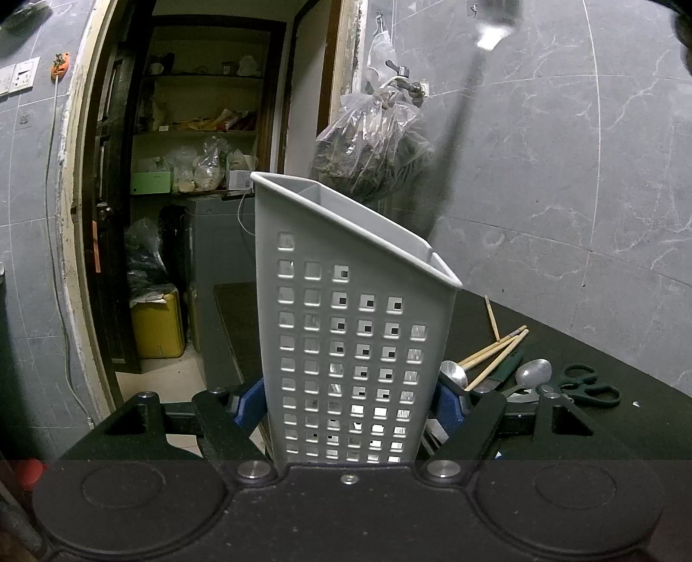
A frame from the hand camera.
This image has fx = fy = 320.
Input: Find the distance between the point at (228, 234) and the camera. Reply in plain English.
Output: Along the camera's viewing axis, the point at (228, 234) is 106 centimetres out.
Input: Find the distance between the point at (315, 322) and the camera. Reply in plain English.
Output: Along the camera's viewing axis, the point at (315, 322) is 11 centimetres out.
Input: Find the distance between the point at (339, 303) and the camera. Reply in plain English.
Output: Along the camera's viewing axis, the point at (339, 303) is 10 centimetres out.
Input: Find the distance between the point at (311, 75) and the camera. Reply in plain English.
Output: Along the camera's viewing axis, the point at (311, 75) is 134 centimetres out.
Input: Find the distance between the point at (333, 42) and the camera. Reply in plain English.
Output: Along the camera's viewing axis, the point at (333, 42) is 73 centimetres out.
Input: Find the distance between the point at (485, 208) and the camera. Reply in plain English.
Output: Along the camera's viewing axis, the point at (485, 208) is 58 centimetres out.
